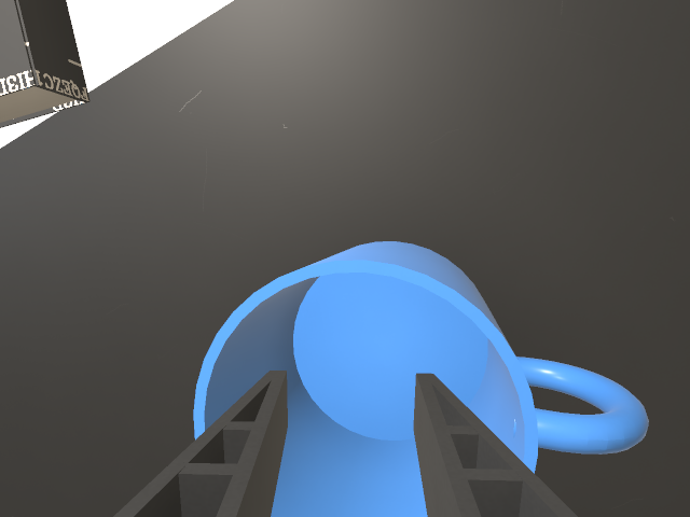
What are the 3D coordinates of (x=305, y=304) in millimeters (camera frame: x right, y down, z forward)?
(-17, 19, 219)

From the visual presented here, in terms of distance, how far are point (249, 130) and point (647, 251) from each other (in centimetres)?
16.5

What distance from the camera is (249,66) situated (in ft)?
0.717

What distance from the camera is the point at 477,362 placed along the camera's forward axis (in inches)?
8.22

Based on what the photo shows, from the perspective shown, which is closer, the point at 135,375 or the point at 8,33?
the point at 8,33

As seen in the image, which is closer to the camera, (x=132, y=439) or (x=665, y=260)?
(x=665, y=260)

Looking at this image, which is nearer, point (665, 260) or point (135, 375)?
point (665, 260)

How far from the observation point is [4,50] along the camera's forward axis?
20.2 cm

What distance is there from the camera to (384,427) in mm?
217

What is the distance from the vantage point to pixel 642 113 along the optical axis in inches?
7.67

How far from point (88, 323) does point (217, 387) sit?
0.427 feet

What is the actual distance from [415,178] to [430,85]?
37 mm

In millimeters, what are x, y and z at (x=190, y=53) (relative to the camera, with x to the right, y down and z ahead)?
(-66, -88, 223)

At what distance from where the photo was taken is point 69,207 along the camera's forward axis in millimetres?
238

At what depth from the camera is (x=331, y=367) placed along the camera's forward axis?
219 millimetres

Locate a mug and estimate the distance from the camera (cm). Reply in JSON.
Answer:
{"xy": [370, 378], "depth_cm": 21.7}

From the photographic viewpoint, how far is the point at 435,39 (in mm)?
205

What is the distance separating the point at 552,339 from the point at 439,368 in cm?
4.6
